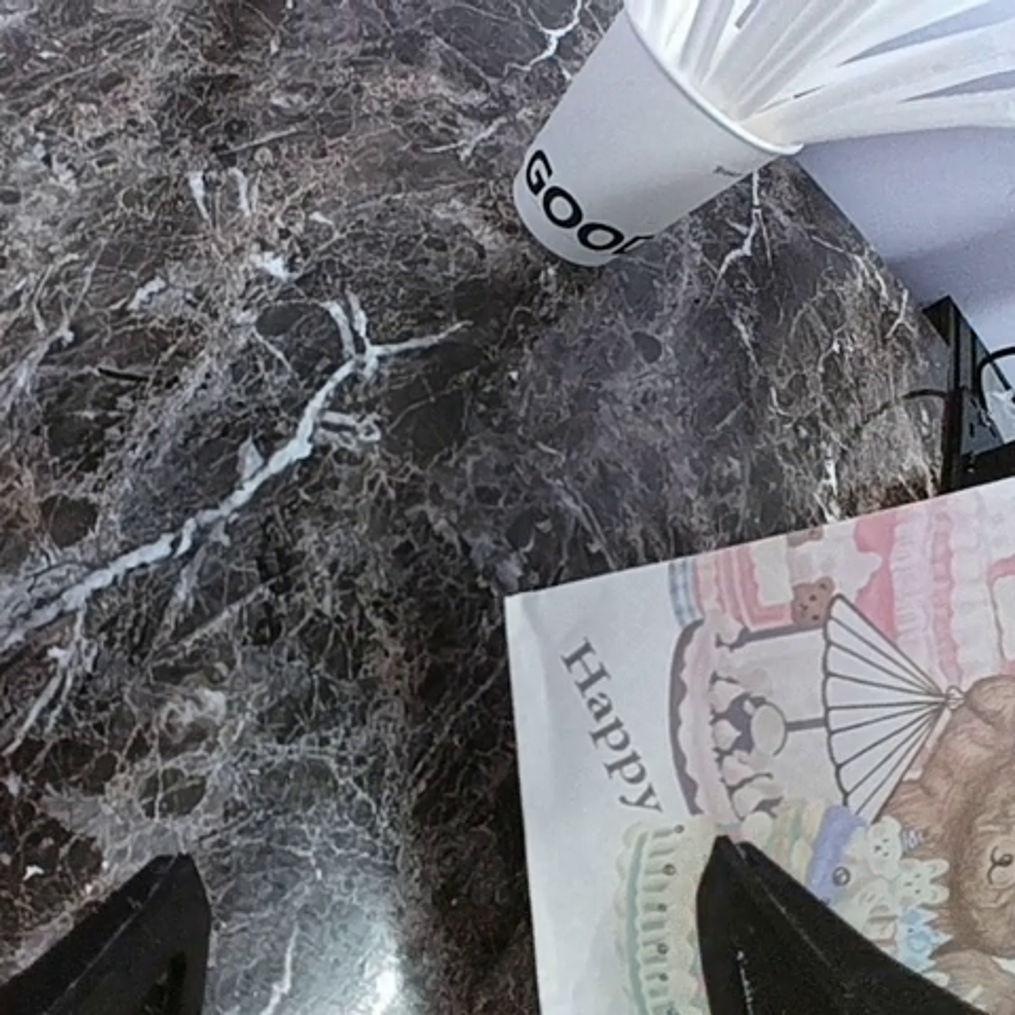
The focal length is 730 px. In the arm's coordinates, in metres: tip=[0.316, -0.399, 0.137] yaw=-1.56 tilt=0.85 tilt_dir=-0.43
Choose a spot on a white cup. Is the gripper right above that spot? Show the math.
White cup: pixel (633, 149)
Where the gripper would land: (276, 818)
Gap right in the image ≈ 0.099 m
Gap up in the image ≈ 0.222 m
Image right, in the arm's axes = (cos(yaw), sin(yaw)) = (cos(-1.56), sin(-1.56)) = (0.011, -1.000)
Image up, in the arm's axes = (-sin(yaw), cos(yaw)) = (1.000, 0.011)
Move = gap right × image right + gap up × image up = 0.099 × (0.011, -1.000) + 0.222 × (1.000, 0.011) = (0.223, -0.097) m
New position = tip + move = (0.316, -0.399) + (0.223, -0.097) = (0.539, -0.496) m
Length of the move = √(0.223² + (-0.097)²) = 0.243 m
Lined up (within 0.02 m)? 0.243 ≥ 0.02, so no
